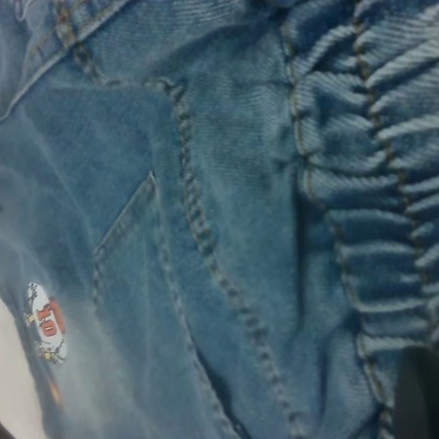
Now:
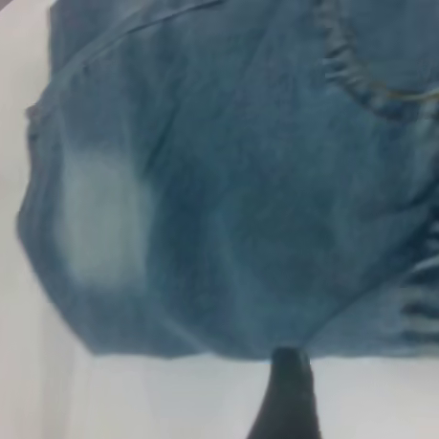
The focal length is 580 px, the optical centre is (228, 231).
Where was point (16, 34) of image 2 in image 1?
out of view
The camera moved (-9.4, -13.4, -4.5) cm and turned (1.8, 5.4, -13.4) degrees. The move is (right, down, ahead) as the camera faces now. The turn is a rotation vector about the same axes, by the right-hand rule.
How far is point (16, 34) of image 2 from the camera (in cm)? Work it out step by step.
In image 1: out of view, so can't triangulate
Depth by eye ≈ 60.4 cm
